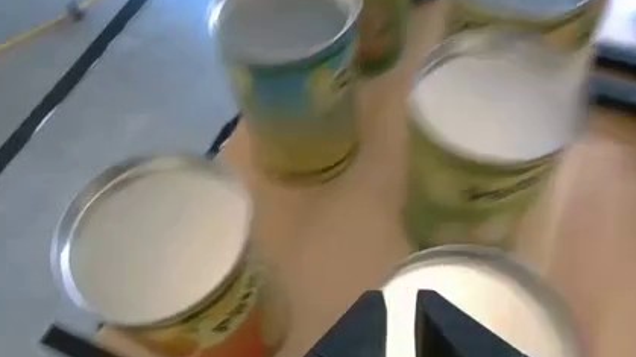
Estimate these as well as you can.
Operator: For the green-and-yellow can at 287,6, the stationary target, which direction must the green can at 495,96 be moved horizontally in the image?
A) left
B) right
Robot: A
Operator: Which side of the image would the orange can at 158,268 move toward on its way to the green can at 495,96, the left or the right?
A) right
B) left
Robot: A
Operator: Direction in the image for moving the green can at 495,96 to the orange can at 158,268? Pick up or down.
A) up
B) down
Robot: B
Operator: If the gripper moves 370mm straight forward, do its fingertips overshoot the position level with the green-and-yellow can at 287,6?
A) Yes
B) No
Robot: A
